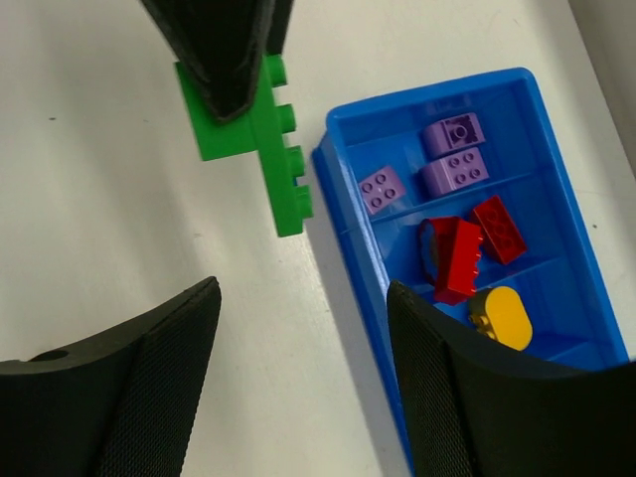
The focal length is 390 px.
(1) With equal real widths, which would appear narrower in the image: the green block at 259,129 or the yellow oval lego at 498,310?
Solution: the yellow oval lego
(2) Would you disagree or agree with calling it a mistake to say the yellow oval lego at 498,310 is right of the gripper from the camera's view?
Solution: disagree
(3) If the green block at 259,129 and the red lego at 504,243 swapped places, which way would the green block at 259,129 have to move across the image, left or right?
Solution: right
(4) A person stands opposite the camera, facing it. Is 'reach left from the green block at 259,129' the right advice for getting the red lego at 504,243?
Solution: yes
